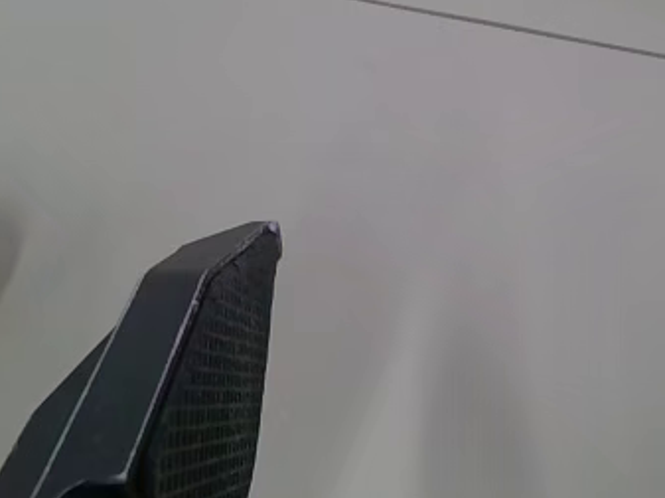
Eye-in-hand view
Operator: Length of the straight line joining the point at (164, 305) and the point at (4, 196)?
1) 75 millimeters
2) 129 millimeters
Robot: 2
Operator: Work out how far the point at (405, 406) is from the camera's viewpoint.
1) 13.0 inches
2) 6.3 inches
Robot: 2
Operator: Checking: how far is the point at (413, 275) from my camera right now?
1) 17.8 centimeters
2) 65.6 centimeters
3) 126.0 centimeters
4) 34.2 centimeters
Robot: 1
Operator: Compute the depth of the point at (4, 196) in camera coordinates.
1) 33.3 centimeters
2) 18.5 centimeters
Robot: 2
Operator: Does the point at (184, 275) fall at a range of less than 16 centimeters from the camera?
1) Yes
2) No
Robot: 1
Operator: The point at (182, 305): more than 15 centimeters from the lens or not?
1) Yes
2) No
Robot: 2
